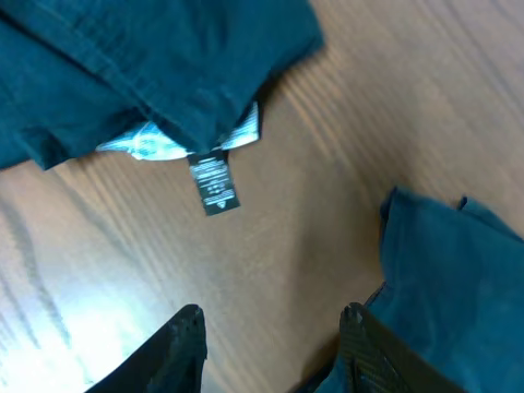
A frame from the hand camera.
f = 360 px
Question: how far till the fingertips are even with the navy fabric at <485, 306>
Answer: 169mm forward.

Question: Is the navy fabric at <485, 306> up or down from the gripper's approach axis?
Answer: You'd move down.

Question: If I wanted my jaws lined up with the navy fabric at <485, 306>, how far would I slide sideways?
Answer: Probably 189mm right.

